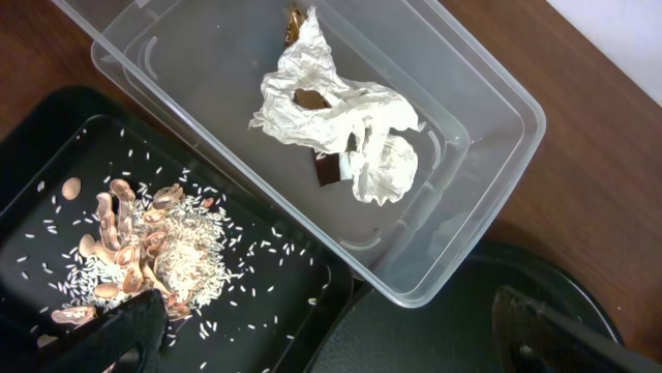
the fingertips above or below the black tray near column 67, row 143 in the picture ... below
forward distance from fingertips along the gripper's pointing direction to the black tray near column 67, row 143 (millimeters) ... 190
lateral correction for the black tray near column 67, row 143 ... left
